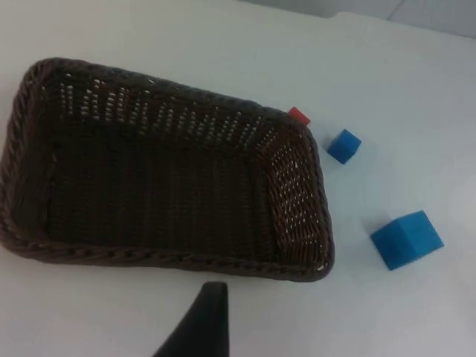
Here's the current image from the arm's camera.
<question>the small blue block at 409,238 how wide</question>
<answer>6.7 centimeters</answer>
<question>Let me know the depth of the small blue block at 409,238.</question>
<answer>51.6 centimeters</answer>
